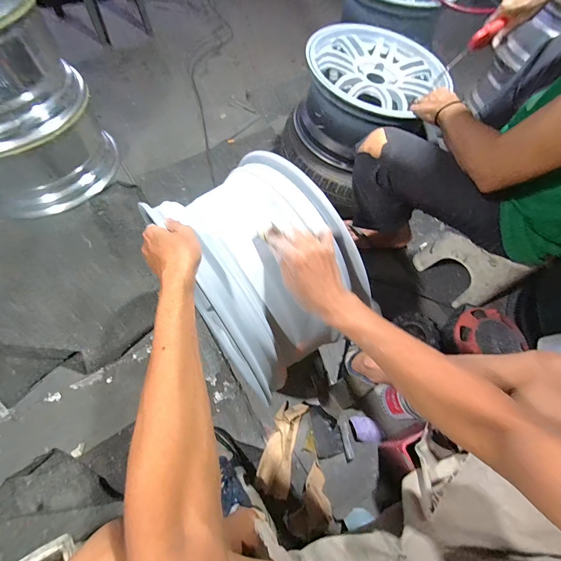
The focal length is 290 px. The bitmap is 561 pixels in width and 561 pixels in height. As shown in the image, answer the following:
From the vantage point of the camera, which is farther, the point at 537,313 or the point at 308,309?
the point at 537,313

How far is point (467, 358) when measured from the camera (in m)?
0.50

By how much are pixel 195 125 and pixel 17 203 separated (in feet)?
2.20

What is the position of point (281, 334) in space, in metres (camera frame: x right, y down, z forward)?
(0.001, 0.085, 0.455)

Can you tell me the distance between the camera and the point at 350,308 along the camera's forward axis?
38.0 centimetres

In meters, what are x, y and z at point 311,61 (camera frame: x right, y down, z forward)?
(0.084, -0.596, 0.777)

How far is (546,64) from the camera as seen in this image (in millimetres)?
718

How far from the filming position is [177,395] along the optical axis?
0.26 meters

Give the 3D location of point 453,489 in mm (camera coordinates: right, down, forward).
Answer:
(257, 311, 425)

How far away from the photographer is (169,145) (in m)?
1.08

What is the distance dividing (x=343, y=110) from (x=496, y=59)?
868 millimetres

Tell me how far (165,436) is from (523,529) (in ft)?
1.49

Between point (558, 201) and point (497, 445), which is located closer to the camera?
point (497, 445)

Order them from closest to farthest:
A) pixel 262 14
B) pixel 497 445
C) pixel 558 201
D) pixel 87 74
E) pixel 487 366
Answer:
pixel 497 445 < pixel 487 366 < pixel 558 201 < pixel 87 74 < pixel 262 14

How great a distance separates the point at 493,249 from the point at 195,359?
2.423ft

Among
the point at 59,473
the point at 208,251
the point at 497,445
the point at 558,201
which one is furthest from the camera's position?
the point at 59,473

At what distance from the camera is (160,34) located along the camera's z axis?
1.41m

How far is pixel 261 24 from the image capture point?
1.49 meters

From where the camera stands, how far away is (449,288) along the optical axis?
89.8cm

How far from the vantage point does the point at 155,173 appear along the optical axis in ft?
3.33

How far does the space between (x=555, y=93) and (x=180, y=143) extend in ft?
3.48

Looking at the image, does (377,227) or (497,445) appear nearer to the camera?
(497,445)

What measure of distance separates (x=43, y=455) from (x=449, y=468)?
2.725ft
